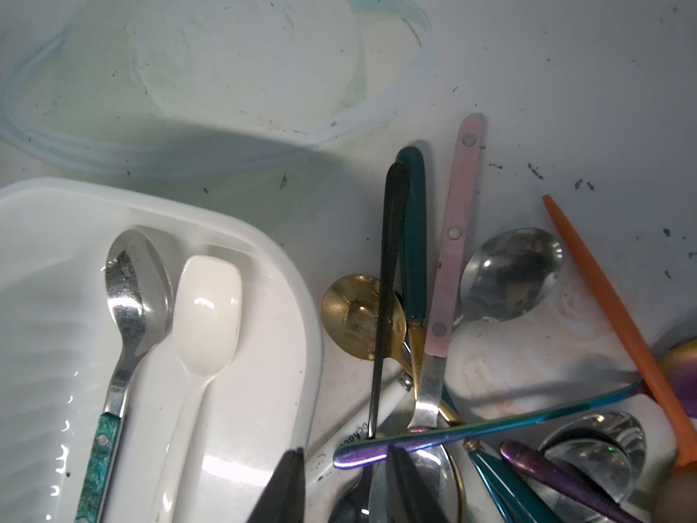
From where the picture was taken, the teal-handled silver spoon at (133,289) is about 6.2 inches away.
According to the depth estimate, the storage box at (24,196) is 5.1 inches from the camera.
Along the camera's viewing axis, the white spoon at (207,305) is 6.6 inches out.
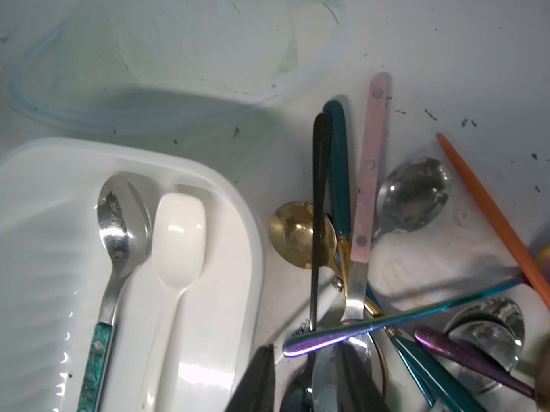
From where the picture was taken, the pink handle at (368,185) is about 6.9 inches away.
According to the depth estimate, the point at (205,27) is 8.4 inches from the camera.
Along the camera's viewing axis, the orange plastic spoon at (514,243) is 6.3 inches out.
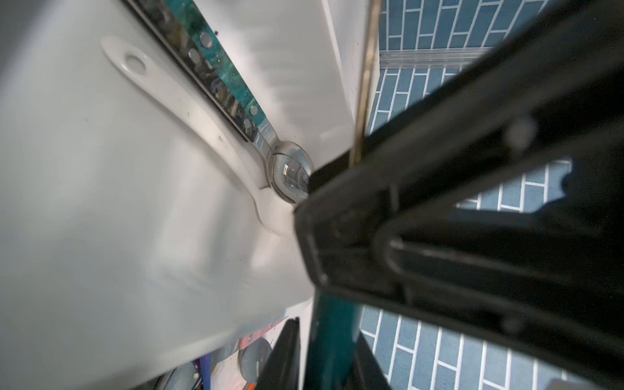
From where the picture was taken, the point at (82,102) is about 3.3 inches away.
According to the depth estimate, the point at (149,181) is 4.4 inches from the camera.
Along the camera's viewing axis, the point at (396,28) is 23.3 inches out.
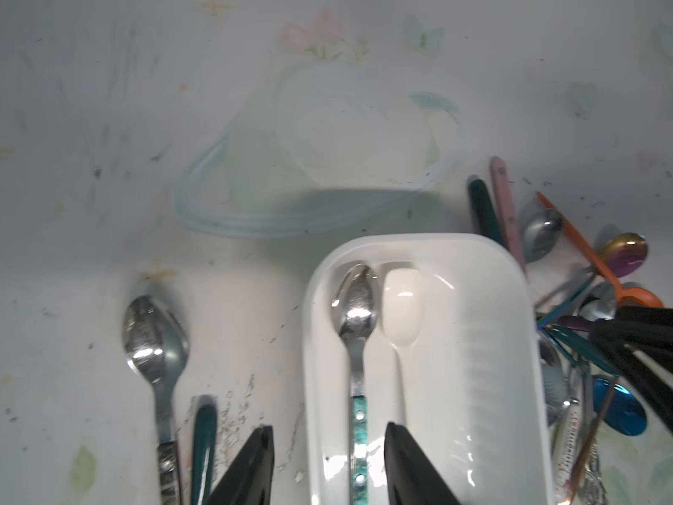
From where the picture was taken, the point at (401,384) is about 9.3 inches away.
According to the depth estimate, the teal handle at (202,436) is 7.8 inches from the camera.
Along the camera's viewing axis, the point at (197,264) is 8.6 inches out.
